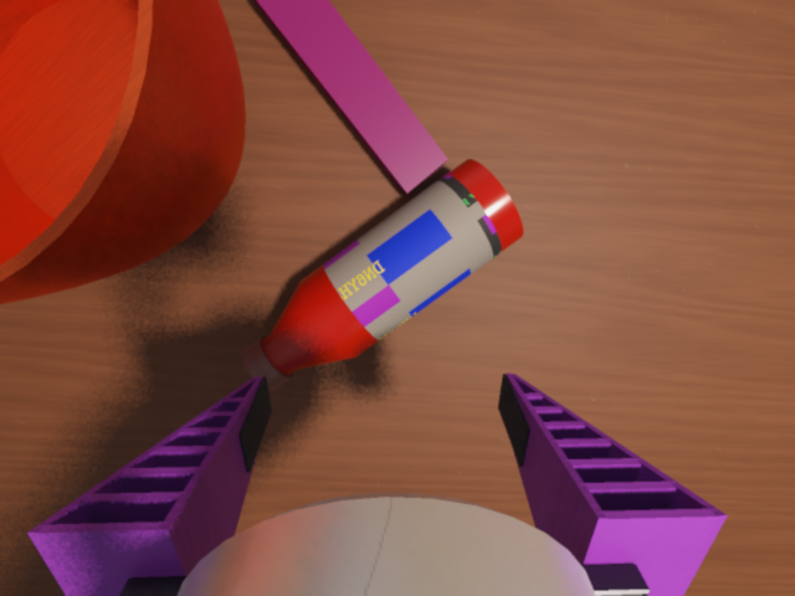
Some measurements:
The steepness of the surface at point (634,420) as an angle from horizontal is 0°.
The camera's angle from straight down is 9°.
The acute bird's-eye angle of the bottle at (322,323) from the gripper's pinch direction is 36°.
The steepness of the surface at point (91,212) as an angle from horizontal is 90°.
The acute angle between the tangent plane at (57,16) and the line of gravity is 90°.
